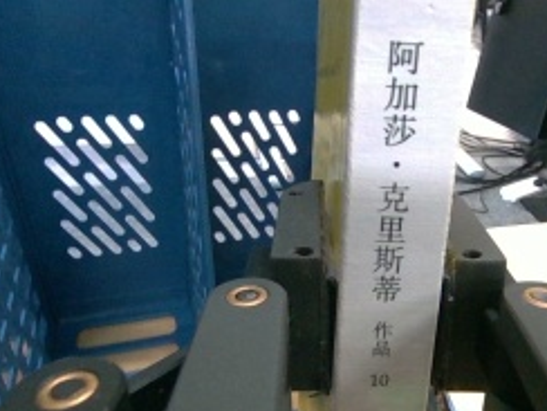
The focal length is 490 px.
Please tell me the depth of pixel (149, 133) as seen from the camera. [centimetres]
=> 26.1 cm, roughly.
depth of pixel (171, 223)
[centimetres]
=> The camera is 29.5 cm from pixel (171, 223).
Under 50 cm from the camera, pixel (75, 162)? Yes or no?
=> Yes
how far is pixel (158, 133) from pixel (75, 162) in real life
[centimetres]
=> My estimate is 4.4 cm.
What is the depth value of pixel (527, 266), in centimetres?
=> I'd say 37.9 cm.
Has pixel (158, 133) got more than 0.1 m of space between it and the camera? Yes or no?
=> Yes
